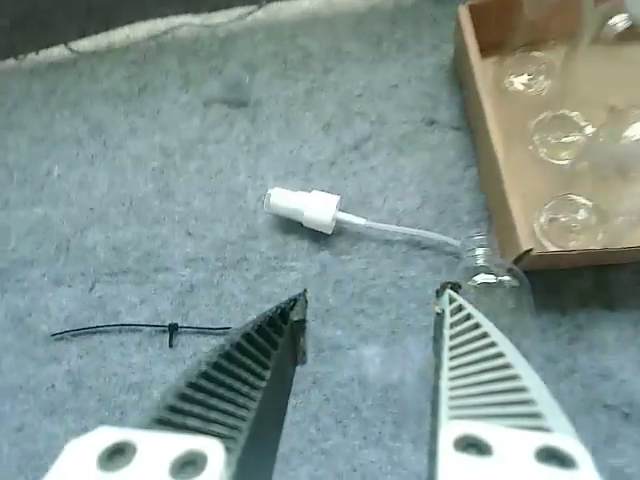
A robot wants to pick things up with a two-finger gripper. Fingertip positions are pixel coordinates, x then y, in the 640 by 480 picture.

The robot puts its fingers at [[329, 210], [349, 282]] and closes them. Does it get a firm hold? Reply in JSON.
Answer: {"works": false, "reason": "finger_hits_object"}

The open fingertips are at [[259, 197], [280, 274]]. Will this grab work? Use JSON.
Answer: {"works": false, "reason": "slips"}

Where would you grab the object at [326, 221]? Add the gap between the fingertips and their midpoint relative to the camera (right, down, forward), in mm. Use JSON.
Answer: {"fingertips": [[311, 260], [344, 179]], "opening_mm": 54, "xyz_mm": [5, -12, 264]}

